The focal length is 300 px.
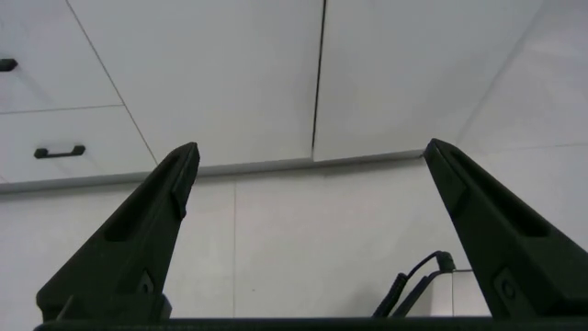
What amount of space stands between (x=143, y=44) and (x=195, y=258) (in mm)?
478

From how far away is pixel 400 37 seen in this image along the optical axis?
1.808 ft

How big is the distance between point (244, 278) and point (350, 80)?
49.4 centimetres

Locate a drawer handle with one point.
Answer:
[7, 65]

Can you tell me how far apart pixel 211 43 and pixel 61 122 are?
1.239 feet

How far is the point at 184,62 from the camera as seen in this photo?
0.549 metres

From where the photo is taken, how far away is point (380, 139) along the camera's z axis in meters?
0.763

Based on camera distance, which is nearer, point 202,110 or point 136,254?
point 136,254

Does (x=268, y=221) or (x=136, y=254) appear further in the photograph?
(x=268, y=221)

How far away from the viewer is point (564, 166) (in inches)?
36.11

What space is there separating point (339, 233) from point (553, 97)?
100.2cm

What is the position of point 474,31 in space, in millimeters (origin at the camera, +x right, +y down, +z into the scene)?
(340, -260, 567)

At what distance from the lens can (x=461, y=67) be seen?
626 millimetres

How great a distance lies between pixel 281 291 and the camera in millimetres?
681

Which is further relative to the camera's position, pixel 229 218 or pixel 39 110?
pixel 229 218

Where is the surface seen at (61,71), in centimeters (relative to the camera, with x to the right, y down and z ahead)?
(-41.9, -17.9, 54.3)

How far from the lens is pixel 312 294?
2.220 feet

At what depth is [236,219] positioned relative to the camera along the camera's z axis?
0.792m
